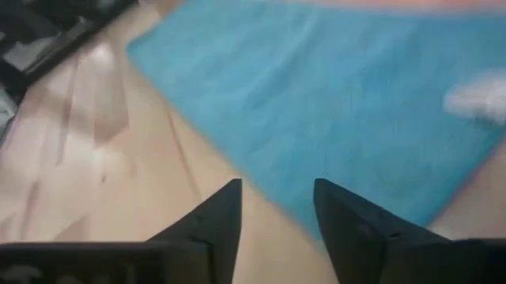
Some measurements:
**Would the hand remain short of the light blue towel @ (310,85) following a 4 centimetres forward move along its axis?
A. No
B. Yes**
B

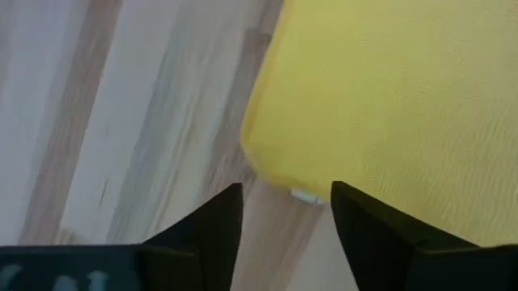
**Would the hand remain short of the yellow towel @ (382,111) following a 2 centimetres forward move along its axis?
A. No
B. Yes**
B

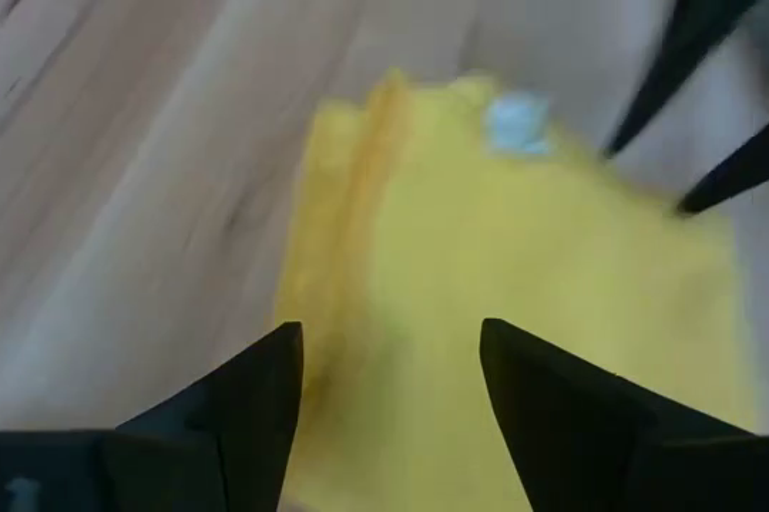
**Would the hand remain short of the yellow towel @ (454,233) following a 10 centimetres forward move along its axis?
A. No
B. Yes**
A

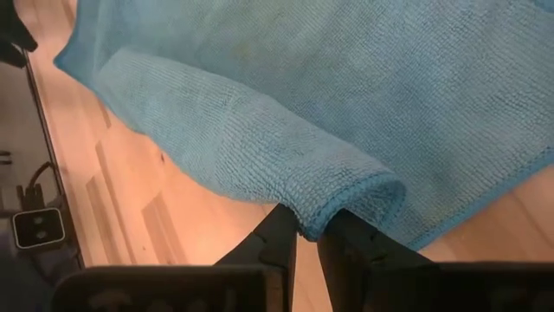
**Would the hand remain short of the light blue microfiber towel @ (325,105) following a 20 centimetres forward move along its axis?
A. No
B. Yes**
A

